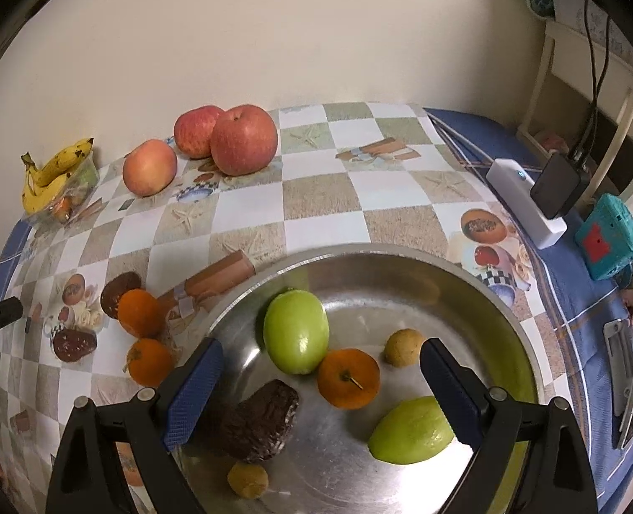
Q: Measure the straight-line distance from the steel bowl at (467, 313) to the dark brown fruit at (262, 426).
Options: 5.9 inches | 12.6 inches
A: 5.9 inches
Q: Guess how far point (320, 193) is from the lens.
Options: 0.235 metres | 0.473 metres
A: 0.235 metres
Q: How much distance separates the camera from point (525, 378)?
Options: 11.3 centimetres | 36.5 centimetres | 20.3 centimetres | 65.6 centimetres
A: 11.3 centimetres
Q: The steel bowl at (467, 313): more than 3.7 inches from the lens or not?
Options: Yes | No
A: Yes
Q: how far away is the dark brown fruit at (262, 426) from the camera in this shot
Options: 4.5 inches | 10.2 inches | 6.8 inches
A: 4.5 inches
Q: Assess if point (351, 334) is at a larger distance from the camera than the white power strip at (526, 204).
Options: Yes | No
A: No
